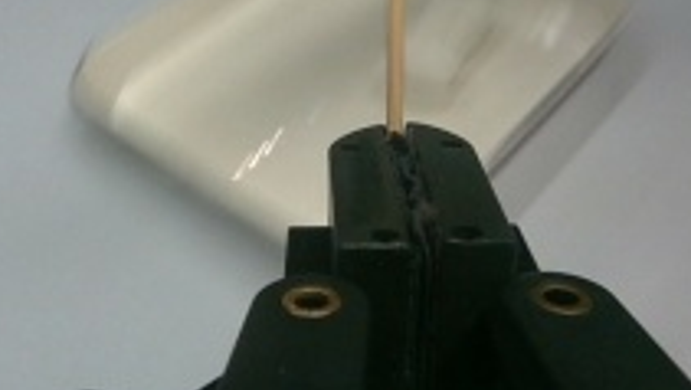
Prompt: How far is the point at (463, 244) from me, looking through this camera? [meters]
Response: 0.077

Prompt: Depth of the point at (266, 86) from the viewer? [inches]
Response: 9.9

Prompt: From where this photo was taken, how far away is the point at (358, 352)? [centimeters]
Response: 6.7

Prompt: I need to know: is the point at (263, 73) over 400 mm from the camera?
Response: No.

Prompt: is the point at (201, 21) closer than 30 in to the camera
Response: Yes.

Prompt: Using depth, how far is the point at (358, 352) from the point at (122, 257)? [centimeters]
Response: 15.9

